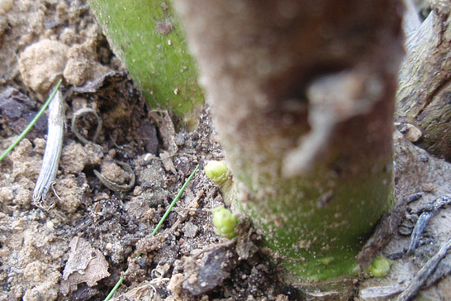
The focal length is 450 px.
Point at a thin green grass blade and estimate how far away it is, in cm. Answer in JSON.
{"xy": [107, 298], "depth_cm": 6.7}
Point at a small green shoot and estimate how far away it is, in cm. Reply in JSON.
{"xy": [7, 151], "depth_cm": 7.6}
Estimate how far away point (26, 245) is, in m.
0.069
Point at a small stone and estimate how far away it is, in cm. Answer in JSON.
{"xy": [42, 64], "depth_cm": 8.4}
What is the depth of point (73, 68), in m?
0.083
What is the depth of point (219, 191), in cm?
7.0
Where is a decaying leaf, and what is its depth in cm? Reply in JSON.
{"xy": [83, 266], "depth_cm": 6.9}
